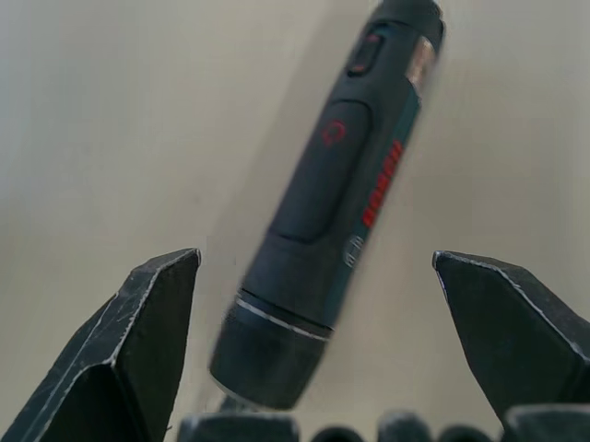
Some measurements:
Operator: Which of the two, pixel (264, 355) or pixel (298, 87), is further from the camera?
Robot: Pixel (298, 87)
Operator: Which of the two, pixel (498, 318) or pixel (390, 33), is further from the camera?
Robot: Pixel (390, 33)
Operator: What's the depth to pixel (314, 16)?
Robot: Roughly 16.3 centimeters
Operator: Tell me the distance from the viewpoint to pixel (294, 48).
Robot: Roughly 16.2 centimeters
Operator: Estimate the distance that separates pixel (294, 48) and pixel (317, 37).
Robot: Roughly 1.1 centimeters
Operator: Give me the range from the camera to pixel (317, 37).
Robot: Roughly 16.1 centimeters
